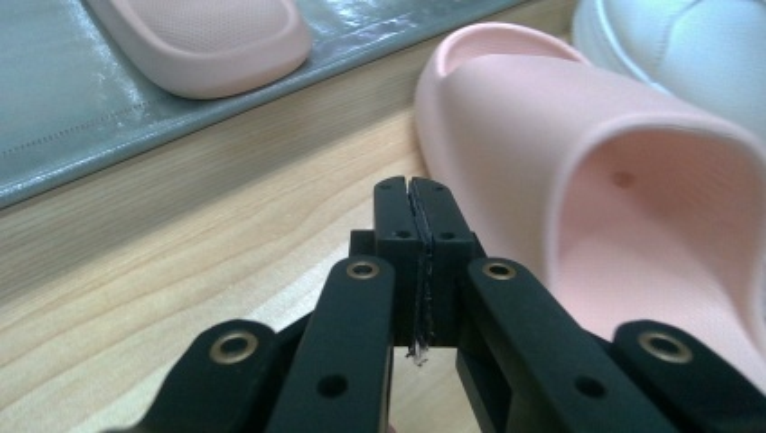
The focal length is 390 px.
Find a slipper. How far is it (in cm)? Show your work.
Pixel: (212, 49)
Edges: (121, 49), (309, 49)
Apparent span = 309 − 121 = 188 px
Real span ≈ 9.3 cm
Distance from the camera = focal length × real span / apparent span = 390 × 9.3 / 188 = 19.3 cm
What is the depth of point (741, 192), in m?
0.13
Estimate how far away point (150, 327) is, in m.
0.14
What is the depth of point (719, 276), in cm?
14.3
